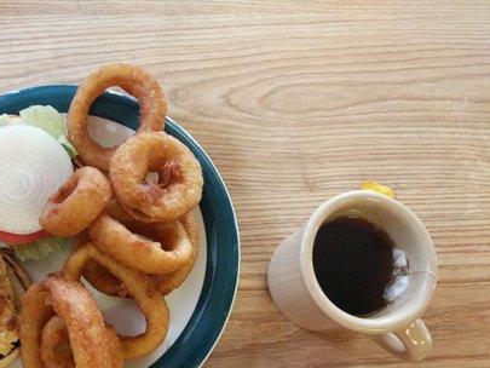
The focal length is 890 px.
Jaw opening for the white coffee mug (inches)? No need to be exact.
4
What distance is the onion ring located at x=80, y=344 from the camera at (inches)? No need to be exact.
23
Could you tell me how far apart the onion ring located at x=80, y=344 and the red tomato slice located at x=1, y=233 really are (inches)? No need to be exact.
5
